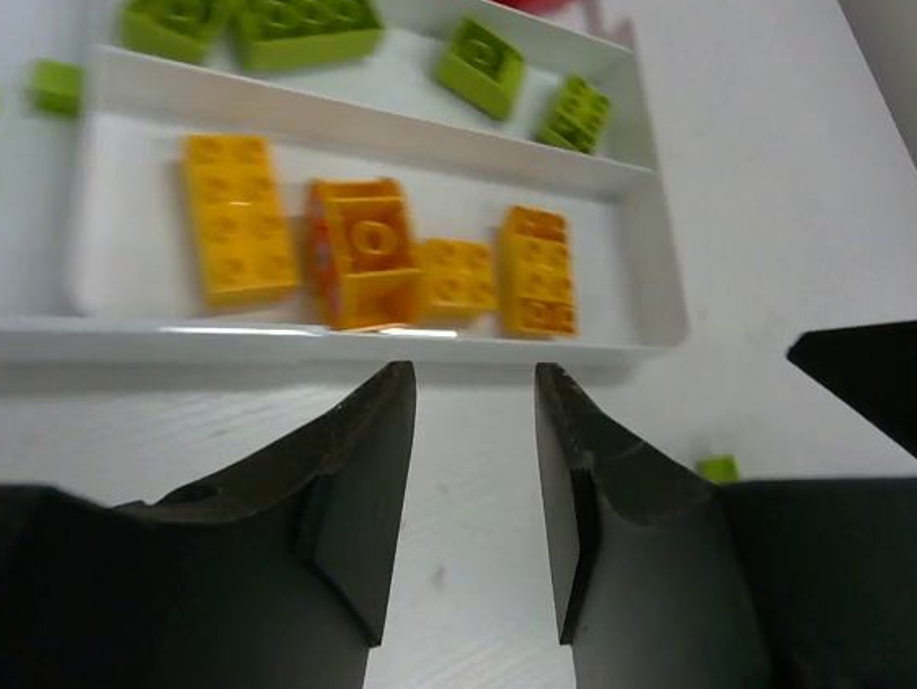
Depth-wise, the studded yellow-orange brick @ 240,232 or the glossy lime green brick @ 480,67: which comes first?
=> the studded yellow-orange brick
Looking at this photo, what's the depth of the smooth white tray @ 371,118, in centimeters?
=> approximately 27.5 cm
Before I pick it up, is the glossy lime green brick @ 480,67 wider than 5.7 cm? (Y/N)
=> N
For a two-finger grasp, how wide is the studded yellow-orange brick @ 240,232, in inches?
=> approximately 1.3 in
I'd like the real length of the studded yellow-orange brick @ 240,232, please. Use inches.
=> approximately 2.6 in
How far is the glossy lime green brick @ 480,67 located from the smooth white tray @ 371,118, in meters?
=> approximately 0.078 m
